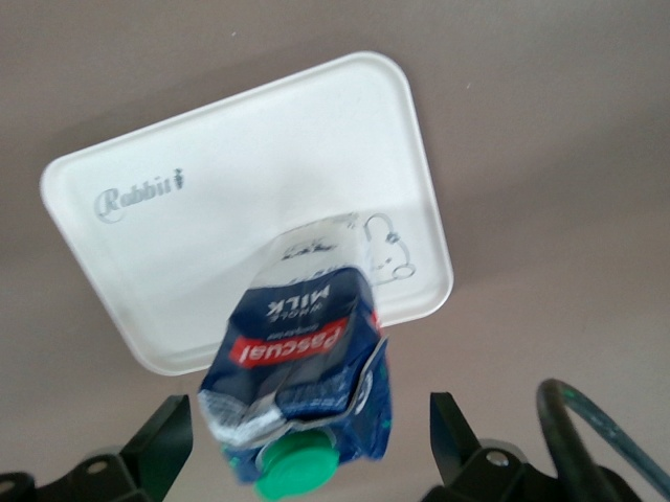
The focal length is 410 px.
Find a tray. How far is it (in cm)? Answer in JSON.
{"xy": [157, 230], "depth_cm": 34.5}
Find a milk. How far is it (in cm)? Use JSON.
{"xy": [304, 388], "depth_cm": 16.0}
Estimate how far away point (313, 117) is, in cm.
30.2
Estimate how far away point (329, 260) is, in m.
0.256
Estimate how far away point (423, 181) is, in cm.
31.6
